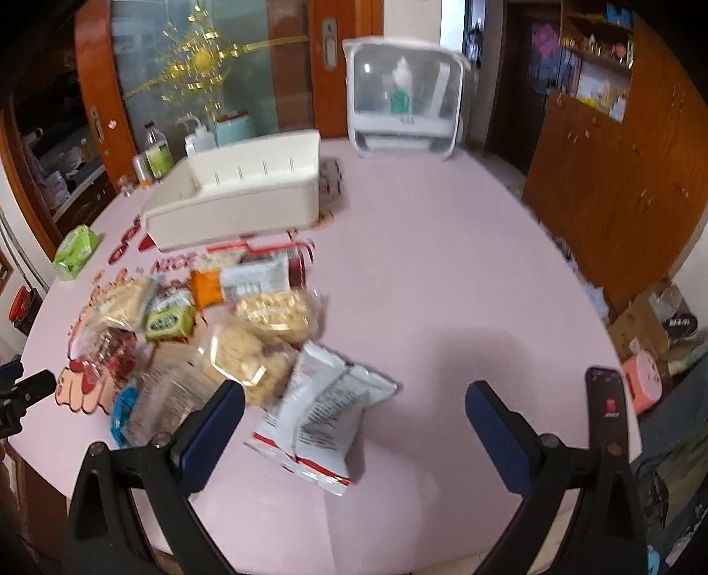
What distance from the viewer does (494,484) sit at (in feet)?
0.598

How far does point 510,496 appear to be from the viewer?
17.2 cm

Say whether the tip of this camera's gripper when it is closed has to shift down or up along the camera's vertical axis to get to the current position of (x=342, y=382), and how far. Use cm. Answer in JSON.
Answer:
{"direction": "down", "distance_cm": 2.8}

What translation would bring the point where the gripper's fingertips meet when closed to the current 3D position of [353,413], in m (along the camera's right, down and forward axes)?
(-0.003, 0.055, 0.087)

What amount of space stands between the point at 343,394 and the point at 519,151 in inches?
126.87

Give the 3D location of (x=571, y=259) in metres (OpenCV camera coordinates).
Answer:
(1.413, -0.293, 1.337)

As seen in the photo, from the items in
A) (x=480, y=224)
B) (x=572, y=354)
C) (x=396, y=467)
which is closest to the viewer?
(x=396, y=467)

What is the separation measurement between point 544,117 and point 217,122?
2.105 m

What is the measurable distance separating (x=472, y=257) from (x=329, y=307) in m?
0.216

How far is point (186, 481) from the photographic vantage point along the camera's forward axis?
0.056 meters

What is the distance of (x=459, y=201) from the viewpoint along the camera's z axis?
454mm

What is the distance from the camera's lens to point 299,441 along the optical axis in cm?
17.8

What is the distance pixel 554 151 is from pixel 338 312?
2071 millimetres

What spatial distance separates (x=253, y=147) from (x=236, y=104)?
28.5 centimetres

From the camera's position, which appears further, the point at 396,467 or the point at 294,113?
the point at 294,113

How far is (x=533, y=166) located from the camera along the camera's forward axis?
5.111ft

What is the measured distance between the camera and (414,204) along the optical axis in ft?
1.441

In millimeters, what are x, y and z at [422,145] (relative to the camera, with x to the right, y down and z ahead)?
(158, -373, 543)

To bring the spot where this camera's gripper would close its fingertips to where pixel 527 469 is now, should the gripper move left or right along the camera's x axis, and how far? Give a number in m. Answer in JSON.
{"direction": "right", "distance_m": 0.049}

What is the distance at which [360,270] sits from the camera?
0.342 metres

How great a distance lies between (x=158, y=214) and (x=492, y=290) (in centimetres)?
49.6

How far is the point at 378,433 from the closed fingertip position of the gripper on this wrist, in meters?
0.123

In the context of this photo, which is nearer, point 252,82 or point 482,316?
point 482,316

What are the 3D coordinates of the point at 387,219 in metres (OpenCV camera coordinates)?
(0.052, -0.134, 0.410)

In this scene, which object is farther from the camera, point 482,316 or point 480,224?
point 480,224

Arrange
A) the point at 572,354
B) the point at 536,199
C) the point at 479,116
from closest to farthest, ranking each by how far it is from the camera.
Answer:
1. the point at 572,354
2. the point at 536,199
3. the point at 479,116

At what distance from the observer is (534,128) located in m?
1.847
